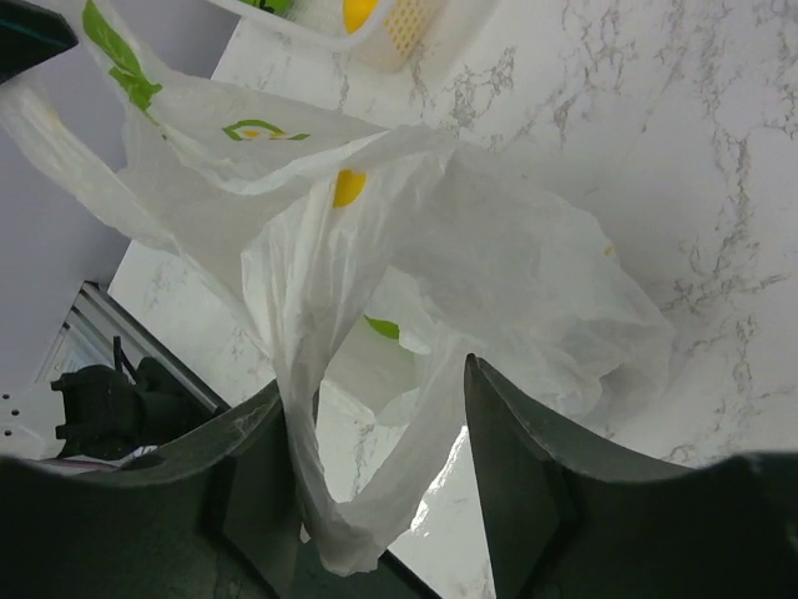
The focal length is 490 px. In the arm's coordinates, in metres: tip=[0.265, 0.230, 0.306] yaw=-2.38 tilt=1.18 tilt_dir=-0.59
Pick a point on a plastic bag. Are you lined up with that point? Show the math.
Plastic bag: at (317, 217)
Where the gripper would land, going straight down: (559, 405)
Gap right in the picture: about -0.009 m
Gap up in the picture: about 0.040 m
Picture right, in the arm's axes = (cos(yaw), sin(yaw)) = (cos(-2.38), sin(-2.38)) = (-0.724, -0.690)
Picture up, in the arm's axes = (-sin(yaw), cos(yaw)) = (0.690, -0.724)
Move = gap right * picture right + gap up * picture up = -0.009 * (-0.724, -0.690) + 0.040 * (0.690, -0.724) = (0.034, -0.023) m
Target = tip + move = (0.265, 0.230) + (0.034, -0.023) = (0.299, 0.207) m
Distance to move = sqrt(0.034^2 + (-0.023)^2) = 0.041 m
Lined up (within 0.02 m)? 0.041 >= 0.02, so no
